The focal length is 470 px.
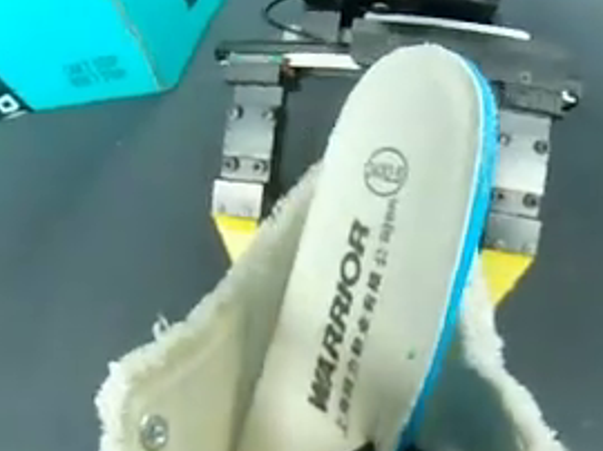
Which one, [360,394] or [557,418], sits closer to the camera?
[360,394]

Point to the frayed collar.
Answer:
[159, 449]

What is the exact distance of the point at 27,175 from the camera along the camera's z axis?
28.2cm

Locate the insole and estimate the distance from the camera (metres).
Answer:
(383, 161), 0.105 metres

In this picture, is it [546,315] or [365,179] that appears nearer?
[365,179]

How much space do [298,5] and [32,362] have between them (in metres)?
0.271

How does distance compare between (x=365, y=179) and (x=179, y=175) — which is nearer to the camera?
(x=365, y=179)

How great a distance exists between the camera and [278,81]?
0.176 m

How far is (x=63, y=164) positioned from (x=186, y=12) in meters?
0.121

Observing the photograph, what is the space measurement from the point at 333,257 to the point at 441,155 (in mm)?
34

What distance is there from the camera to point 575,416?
15.5cm

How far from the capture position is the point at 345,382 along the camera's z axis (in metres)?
0.104

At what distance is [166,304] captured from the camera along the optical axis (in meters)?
0.216

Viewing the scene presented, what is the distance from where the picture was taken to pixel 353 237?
0.107 m

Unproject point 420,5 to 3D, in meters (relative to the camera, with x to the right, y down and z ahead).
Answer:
(0.035, -0.072, 0.138)

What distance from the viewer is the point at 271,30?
11.42 inches

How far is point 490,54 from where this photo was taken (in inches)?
5.68

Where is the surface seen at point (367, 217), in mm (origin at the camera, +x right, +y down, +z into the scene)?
(15, -2, 105)

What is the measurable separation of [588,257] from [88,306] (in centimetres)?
24.5
